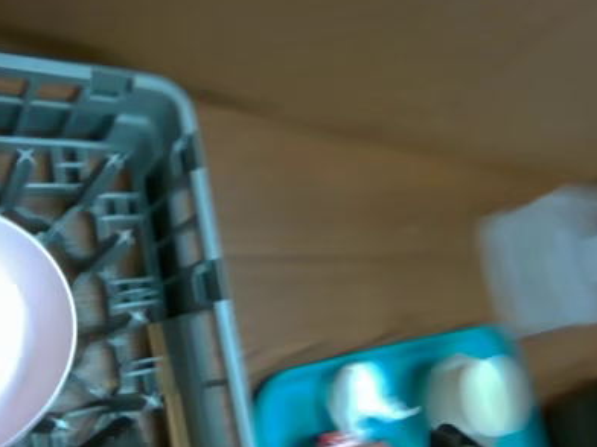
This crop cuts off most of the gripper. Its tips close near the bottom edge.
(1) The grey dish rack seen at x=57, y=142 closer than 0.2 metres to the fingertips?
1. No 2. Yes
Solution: 1
